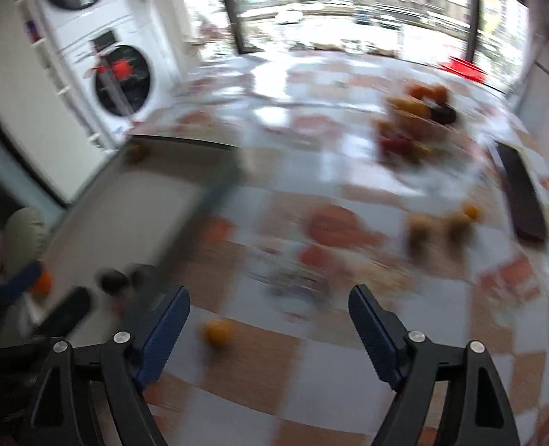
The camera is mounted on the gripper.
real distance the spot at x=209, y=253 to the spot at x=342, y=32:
126.1 inches
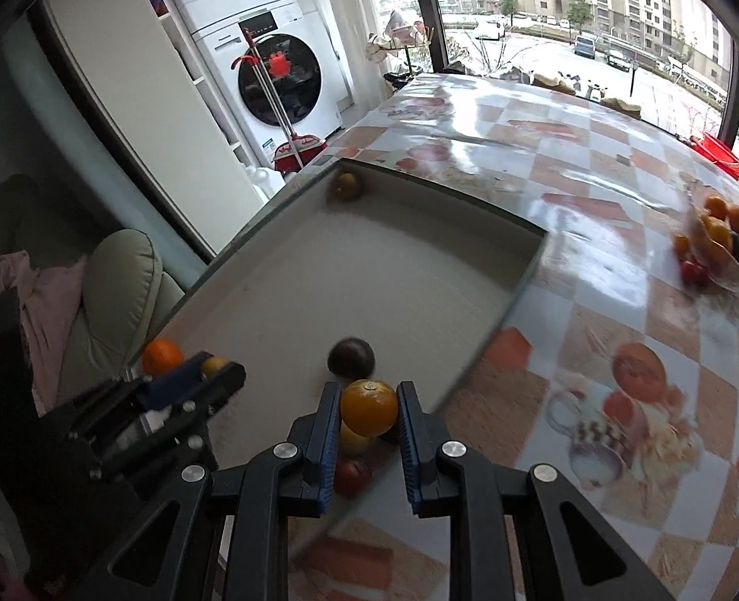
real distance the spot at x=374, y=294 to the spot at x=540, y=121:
13.8 inches
